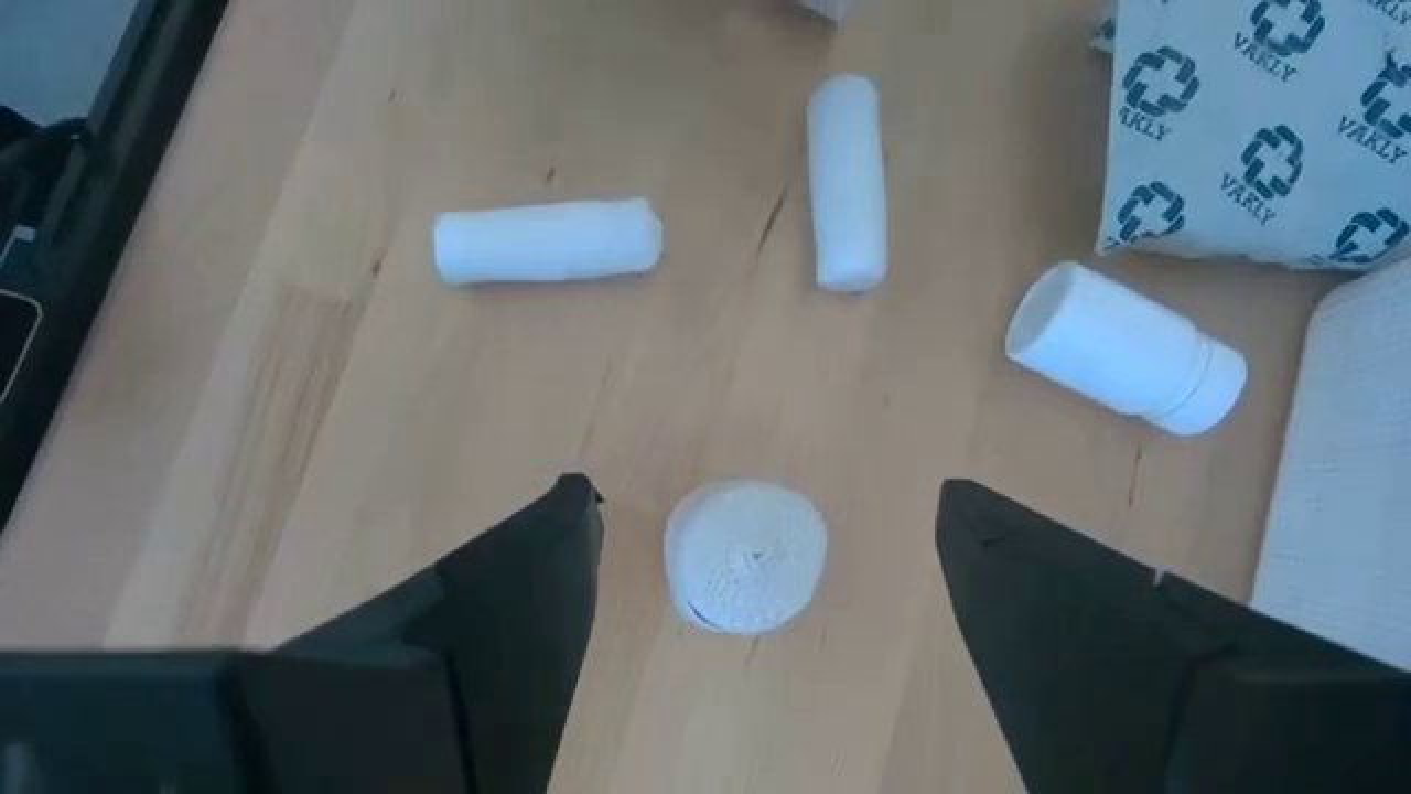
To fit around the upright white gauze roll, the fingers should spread 49 mm.
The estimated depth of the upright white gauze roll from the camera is 214 mm.
